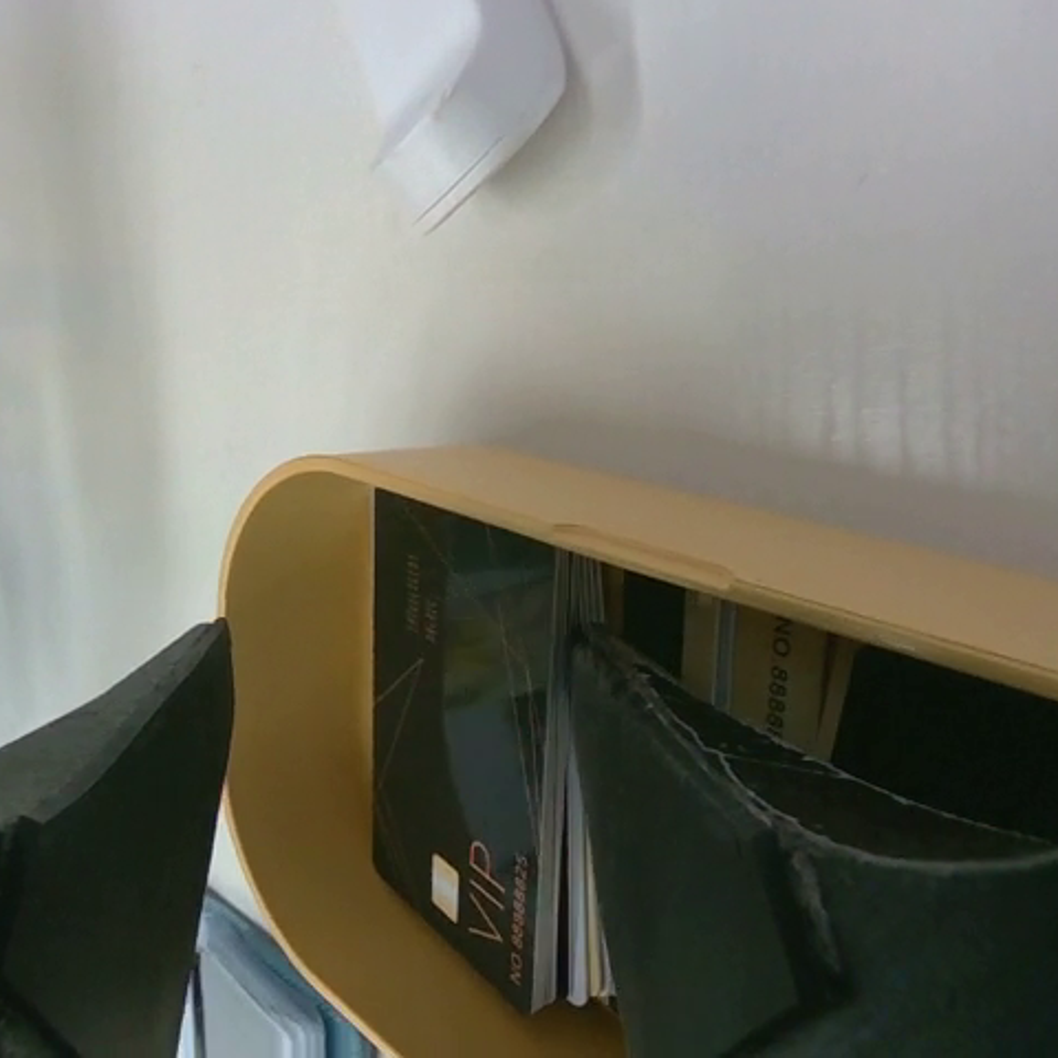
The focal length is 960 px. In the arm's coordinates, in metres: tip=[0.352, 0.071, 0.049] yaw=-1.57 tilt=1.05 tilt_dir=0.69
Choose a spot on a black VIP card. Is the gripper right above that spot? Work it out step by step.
Black VIP card: at (459, 752)
Spot straight below the gripper: (466, 623)
Gap right in the picture ≈ -0.001 m
Gap up in the picture ≈ -0.023 m
Picture right, in the arm's axes = (cos(yaw), sin(yaw)) = (cos(-1.57), sin(-1.57)) = (0.001, -1.000)
Picture up, in the arm's axes = (-sin(yaw), cos(yaw)) = (1.000, 0.001)
Move = gap right · picture right + gap up · picture up = -0.001 · (0.001, -1.000) + (-0.023) · (1.000, 0.001) = (-0.023, 0.001) m
Goal = tip + move = (0.352, 0.071) + (-0.023, 0.001) = (0.329, 0.072) m
Distance to move = √((-0.023)² + 0.001²) = 0.023 m
Lined up (within 0.02 m)? 0.023 ≥ 0.02, so no
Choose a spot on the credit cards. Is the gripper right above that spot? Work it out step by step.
Credit cards: at (567, 884)
Spot straight below the gripper: (466, 623)
Gap right in the picture ≈ 0.020 m
Gap up in the picture ≈ -0.041 m
Picture right, in the arm's axes = (cos(yaw), sin(yaw)) = (cos(-1.57), sin(-1.57)) = (0.001, -1.000)
Picture up, in the arm's axes = (-sin(yaw), cos(yaw)) = (1.000, 0.001)
Move = gap right · picture right + gap up · picture up = 0.020 · (0.001, -1.000) + (-0.041) · (1.000, 0.001) = (-0.041, -0.020) m
Goal = tip + move = (0.352, 0.071) + (-0.041, -0.020) = (0.311, 0.051) m
Distance to move = √((-0.041)² + (-0.020)²) = 0.046 m
Lined up (within 0.02 m)? 0.046 ≥ 0.02, so no
